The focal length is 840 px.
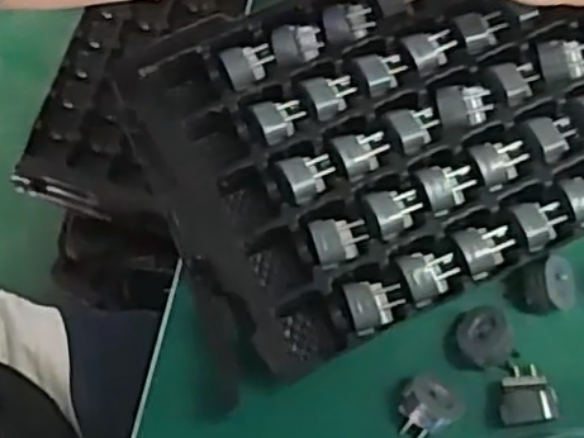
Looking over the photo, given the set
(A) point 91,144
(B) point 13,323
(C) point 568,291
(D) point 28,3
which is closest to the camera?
(D) point 28,3

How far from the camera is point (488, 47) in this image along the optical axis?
0.480 metres

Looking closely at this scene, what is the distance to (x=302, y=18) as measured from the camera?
482mm

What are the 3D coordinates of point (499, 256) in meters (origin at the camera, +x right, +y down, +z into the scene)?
(0.108, 0.019, 0.446)

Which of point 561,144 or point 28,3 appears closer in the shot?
point 28,3

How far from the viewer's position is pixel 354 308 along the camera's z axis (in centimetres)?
43.8

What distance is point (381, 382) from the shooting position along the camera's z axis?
440mm

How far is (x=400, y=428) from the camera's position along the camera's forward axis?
1.422 feet

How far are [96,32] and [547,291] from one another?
0.526 metres

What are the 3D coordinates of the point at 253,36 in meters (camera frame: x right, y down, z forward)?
(-0.022, -0.106, 0.479)

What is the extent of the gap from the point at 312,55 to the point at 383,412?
0.197 meters

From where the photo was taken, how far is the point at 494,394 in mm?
443

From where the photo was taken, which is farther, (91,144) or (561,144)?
(91,144)

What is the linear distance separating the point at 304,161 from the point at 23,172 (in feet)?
1.252

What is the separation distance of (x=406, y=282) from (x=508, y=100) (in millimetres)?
123

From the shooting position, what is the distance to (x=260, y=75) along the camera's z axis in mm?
479

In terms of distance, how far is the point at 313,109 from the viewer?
18.41 inches

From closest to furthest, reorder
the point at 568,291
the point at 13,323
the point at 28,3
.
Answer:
the point at 28,3 → the point at 568,291 → the point at 13,323

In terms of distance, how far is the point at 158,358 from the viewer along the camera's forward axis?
1.461ft

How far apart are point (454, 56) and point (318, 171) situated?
0.106 metres

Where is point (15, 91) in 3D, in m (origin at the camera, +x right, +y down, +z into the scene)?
(-0.450, -0.208, 1.347)

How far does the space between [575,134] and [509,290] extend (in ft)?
0.306

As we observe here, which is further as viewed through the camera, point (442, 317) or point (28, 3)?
point (442, 317)
